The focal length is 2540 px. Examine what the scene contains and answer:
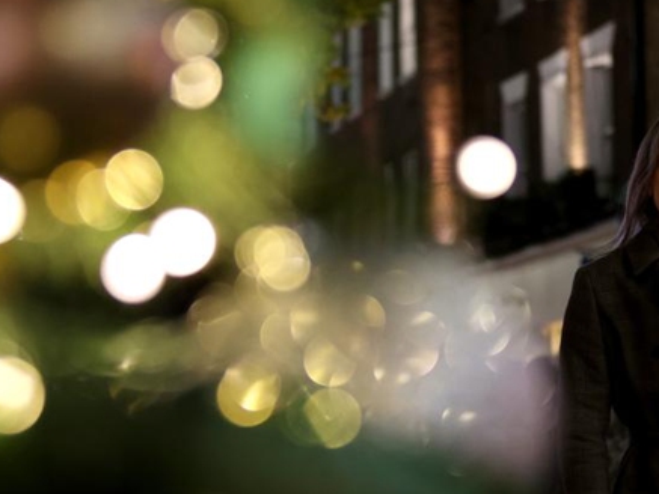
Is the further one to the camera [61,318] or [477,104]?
[477,104]

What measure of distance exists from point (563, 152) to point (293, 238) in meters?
32.2

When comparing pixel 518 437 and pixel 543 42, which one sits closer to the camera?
pixel 518 437

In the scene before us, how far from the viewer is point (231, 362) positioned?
124cm

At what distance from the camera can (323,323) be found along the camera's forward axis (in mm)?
1305

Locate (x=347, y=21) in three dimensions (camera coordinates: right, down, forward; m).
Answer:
(0.01, -0.18, 2.02)

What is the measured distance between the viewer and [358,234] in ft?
4.29

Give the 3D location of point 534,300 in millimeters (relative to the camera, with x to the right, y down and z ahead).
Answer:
(2738, 714, 33965)

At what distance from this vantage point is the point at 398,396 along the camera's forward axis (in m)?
1.26

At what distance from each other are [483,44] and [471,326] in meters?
34.7

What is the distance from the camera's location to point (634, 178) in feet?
17.0

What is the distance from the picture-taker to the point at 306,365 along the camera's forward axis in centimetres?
128

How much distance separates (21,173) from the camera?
1.32 metres

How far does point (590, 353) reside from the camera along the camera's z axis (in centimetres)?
498

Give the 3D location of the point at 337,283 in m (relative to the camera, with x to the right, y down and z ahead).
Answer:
(0.00, 0.02, 1.32)

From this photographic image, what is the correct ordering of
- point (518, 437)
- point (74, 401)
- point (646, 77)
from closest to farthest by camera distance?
point (74, 401) → point (518, 437) → point (646, 77)

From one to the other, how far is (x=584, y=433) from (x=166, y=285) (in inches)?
142

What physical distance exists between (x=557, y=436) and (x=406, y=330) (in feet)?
11.6

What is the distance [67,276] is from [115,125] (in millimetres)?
82

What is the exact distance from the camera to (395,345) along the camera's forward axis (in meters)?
1.35

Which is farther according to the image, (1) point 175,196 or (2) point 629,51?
(2) point 629,51

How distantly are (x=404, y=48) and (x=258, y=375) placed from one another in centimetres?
3770

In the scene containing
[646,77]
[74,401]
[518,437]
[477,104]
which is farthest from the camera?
[477,104]
